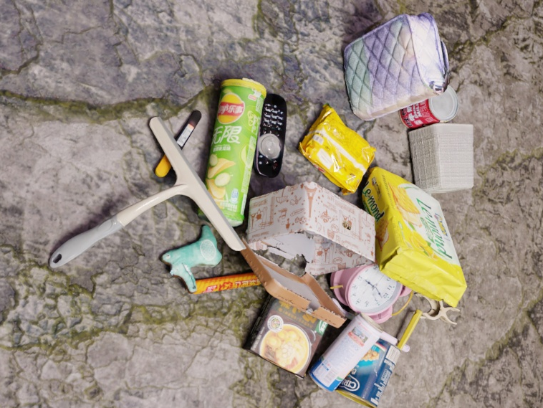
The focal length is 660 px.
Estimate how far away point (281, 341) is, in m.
1.042
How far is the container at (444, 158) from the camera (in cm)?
118.4
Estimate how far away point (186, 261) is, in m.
0.983
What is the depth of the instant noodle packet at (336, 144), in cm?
111.1
